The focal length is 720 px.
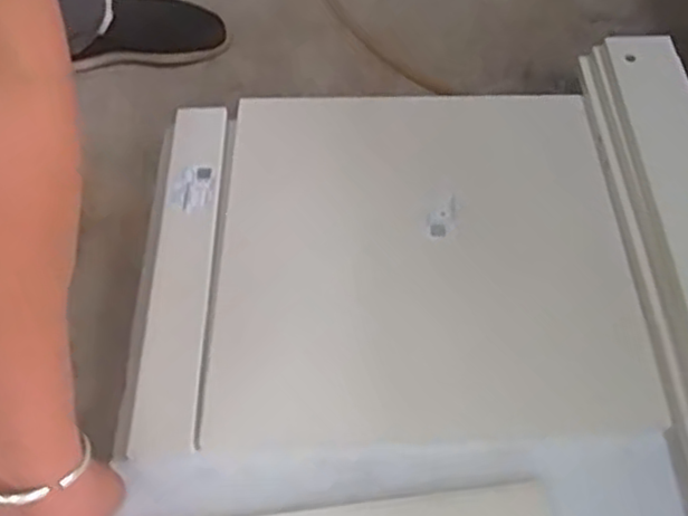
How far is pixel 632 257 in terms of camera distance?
62.8 centimetres

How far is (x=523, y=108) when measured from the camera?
76.3cm

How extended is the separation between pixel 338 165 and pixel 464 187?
0.126 metres

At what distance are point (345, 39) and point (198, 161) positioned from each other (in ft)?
1.235

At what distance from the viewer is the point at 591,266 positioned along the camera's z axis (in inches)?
25.39

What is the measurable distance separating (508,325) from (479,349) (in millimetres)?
35

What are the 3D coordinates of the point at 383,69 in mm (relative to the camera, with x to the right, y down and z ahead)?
(55, -251, 975)

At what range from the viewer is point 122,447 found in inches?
23.03

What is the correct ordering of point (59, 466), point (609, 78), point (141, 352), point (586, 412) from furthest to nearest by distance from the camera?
point (609, 78), point (141, 352), point (586, 412), point (59, 466)

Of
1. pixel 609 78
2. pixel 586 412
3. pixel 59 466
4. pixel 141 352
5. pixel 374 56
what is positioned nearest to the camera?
pixel 59 466

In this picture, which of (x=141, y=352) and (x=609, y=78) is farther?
(x=609, y=78)

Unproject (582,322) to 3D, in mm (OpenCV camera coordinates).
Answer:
(209, 56, 615)

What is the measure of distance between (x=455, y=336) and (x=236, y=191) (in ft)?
0.854

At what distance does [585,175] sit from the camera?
70.3 cm

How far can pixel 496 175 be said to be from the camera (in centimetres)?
72.8

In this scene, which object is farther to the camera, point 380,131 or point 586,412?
point 380,131

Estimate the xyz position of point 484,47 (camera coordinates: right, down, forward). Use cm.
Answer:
(19.7, -29.5, 100.5)

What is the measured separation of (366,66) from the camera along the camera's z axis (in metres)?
0.980

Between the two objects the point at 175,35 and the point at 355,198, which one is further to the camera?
the point at 175,35

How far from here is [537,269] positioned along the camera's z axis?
25.53 inches

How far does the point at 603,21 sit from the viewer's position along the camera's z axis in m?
1.024

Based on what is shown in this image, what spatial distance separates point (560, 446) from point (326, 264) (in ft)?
0.872

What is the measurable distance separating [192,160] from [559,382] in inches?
16.17
